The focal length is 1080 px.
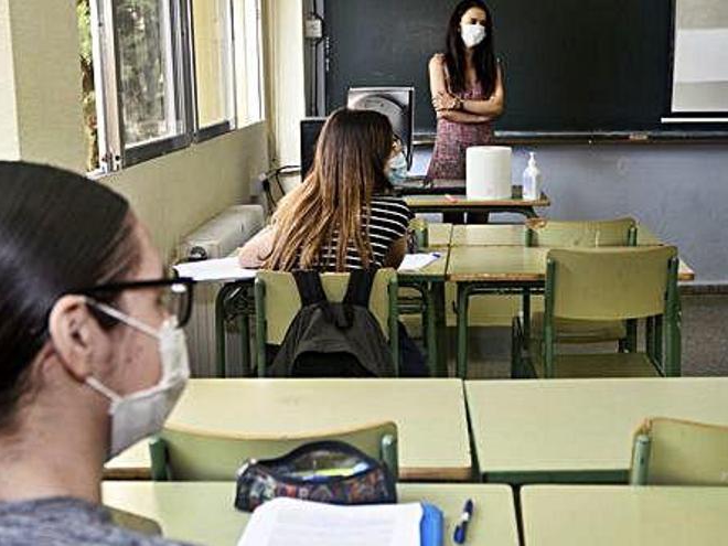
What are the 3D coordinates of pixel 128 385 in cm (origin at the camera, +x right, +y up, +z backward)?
(-22, -10, -99)

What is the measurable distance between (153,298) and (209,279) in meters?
2.09

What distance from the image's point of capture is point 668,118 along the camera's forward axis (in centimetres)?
633

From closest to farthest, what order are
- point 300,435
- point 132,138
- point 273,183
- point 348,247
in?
point 300,435, point 348,247, point 132,138, point 273,183

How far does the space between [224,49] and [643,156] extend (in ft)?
8.69

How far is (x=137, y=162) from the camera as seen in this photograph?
12.0ft

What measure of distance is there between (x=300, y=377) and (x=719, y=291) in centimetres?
441

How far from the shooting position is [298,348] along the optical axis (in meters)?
2.84

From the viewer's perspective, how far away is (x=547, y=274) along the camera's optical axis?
11.0ft

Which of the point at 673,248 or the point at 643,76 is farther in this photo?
the point at 643,76

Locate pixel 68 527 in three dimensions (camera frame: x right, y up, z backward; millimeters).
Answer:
(-234, -202, -863)

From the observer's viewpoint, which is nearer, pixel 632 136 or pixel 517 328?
pixel 517 328

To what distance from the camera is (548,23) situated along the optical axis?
6.28 m

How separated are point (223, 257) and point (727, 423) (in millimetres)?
2460

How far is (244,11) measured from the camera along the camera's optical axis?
18.9ft

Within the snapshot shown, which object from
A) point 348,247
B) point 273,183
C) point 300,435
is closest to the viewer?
point 300,435

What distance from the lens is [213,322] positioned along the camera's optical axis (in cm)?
410

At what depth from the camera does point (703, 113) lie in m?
6.31

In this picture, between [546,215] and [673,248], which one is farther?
[546,215]

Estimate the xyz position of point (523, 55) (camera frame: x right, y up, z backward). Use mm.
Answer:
(937, 1277, -6317)

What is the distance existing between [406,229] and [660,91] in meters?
3.46

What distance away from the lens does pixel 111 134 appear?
3.42 metres

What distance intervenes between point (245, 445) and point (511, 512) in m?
0.45
